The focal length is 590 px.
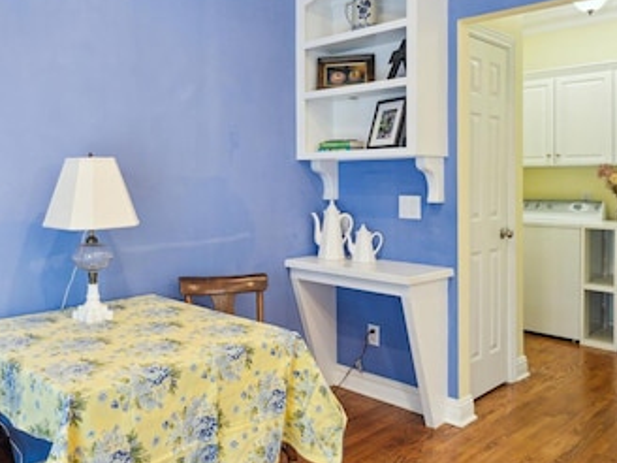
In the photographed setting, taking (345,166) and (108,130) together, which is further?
(345,166)

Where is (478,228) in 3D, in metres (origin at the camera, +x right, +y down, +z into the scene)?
(0.91, -0.03, 3.49)

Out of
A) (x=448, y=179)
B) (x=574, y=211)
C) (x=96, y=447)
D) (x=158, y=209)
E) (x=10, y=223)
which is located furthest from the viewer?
(x=574, y=211)

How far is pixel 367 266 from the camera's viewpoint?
3347mm

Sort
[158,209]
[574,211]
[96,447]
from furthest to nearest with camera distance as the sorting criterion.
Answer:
[574,211], [158,209], [96,447]

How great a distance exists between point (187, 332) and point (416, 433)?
160 centimetres

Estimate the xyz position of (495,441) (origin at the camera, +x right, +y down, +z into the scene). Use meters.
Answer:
(0.87, 1.00, 3.11)

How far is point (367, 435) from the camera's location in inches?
123

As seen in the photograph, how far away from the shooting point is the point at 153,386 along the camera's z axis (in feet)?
5.41

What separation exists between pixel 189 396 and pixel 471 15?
2.38 m

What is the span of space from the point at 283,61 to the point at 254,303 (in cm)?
139

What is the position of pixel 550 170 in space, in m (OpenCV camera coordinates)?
(2.04, -0.55, 5.53)

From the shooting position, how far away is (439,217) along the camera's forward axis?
332 cm

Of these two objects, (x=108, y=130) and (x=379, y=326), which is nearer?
(x=108, y=130)

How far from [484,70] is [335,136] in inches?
35.5

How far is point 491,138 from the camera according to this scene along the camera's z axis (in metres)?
3.60

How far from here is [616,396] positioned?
3764 millimetres

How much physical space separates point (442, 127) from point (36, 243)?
2096mm

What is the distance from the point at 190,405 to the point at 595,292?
4085mm

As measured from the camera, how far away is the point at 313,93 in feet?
11.2

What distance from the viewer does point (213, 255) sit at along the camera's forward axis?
3.05 m

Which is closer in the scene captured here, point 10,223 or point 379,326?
point 10,223

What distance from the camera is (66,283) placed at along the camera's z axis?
7.83 ft
